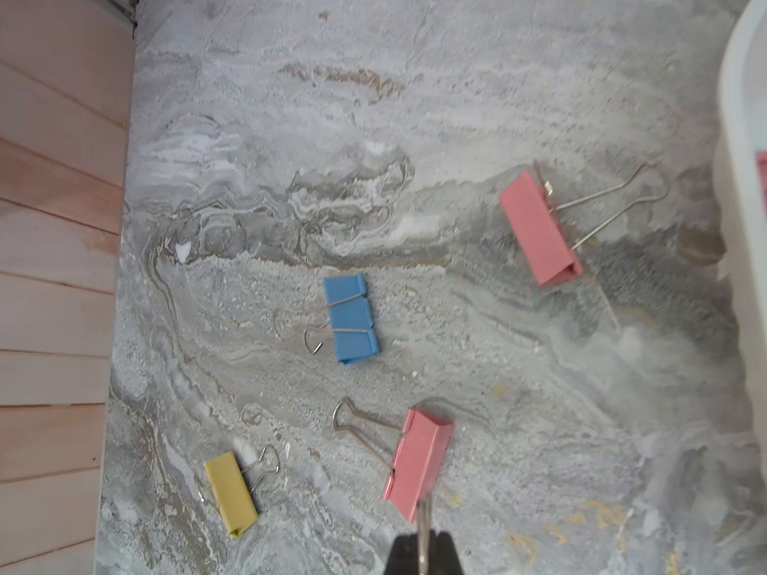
If the photo were read like a map with north at the top, which of the blue clip near (345,290) or the yellow binder clip near (222,470) would be further south?
a: the yellow binder clip b: the blue clip

a: the yellow binder clip

A tool is carried from the blue clip near (345,290) straight over to the yellow binder clip near (222,470). Does it head left or right in the picture?
a: right b: left

b: left

Sweeping the pink clip near (421,446) farther from the yellow binder clip near (222,470): fingers go on which side of the pink clip near (421,446), right or left, in the camera view?
a: left b: right

a: left

